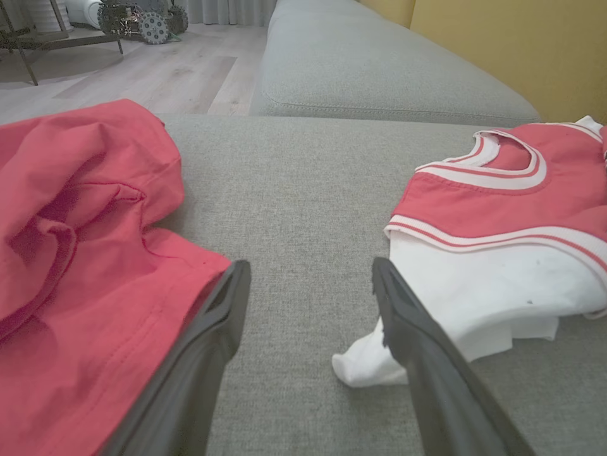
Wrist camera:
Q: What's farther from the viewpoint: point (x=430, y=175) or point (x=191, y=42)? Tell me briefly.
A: It would be point (x=191, y=42).
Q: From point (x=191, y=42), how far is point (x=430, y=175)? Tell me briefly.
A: approx 274.8cm
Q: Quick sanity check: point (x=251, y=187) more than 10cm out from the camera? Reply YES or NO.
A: YES
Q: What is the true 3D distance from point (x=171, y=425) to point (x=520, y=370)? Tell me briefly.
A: 15.1cm
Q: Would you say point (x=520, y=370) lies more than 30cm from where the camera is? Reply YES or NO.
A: NO
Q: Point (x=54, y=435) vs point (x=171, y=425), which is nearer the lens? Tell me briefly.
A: I'd say point (x=171, y=425).
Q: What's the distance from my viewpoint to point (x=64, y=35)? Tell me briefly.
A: Maybe 232.5cm.
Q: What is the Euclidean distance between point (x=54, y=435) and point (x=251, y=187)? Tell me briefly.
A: ~17.4cm
